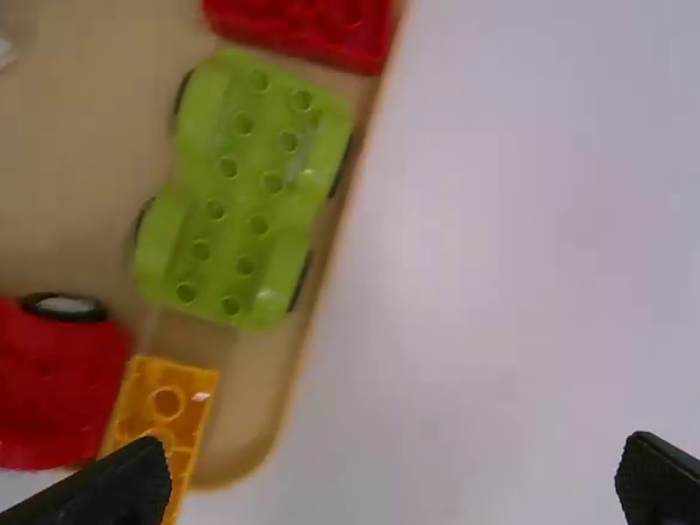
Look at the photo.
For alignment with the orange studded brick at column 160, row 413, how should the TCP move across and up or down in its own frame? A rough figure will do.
0.09 m to the left / 0.05 m down
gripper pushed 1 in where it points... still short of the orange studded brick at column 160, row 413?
Yep
